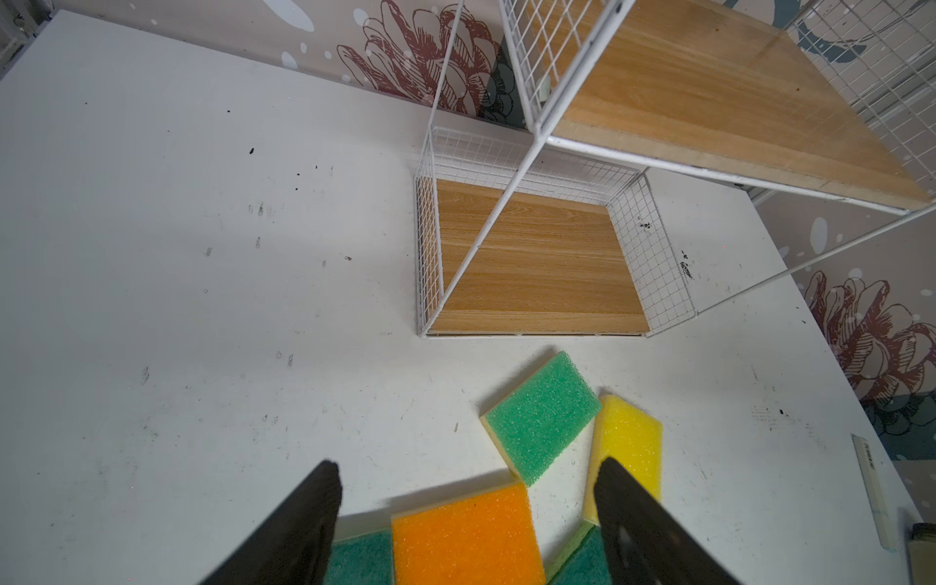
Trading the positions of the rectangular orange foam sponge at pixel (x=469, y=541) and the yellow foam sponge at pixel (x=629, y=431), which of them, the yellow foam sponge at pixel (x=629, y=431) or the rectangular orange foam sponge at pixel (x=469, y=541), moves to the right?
The rectangular orange foam sponge.
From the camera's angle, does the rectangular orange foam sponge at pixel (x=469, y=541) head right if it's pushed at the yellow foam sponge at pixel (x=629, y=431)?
Yes.
